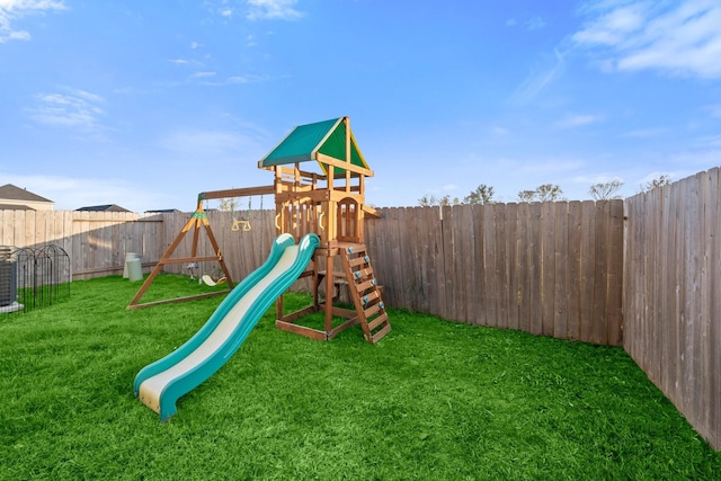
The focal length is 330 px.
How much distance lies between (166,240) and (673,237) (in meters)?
11.1

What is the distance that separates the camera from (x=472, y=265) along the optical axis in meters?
4.82

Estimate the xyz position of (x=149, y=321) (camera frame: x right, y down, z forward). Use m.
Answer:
(-3.15, 1.21, 4.91)

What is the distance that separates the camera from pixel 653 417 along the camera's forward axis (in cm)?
243

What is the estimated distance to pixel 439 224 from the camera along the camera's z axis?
16.7 ft

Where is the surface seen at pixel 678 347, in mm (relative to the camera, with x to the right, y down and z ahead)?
(2434, 818, 2520)

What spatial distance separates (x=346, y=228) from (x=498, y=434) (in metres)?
3.55

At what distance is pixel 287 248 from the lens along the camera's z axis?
4.54 meters

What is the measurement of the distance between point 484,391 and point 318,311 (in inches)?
125

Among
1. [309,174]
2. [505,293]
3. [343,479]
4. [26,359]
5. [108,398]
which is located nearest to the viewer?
[343,479]

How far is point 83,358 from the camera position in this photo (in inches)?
138

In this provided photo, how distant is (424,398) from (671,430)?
169 centimetres

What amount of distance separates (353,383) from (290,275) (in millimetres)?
1472

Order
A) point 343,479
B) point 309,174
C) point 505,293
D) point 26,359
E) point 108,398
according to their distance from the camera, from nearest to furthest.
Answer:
point 343,479 < point 108,398 < point 26,359 < point 505,293 < point 309,174

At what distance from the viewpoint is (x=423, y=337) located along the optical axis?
4.25 m

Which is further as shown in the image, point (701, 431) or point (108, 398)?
point (108, 398)

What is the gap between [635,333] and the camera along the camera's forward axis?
3.44 m

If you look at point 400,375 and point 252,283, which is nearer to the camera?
point 400,375

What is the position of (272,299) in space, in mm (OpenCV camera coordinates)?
(-955, 632, 3557)

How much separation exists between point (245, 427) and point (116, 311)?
450cm

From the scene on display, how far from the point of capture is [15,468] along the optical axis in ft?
6.43

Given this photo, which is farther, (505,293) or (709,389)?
(505,293)

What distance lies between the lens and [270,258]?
4.32m
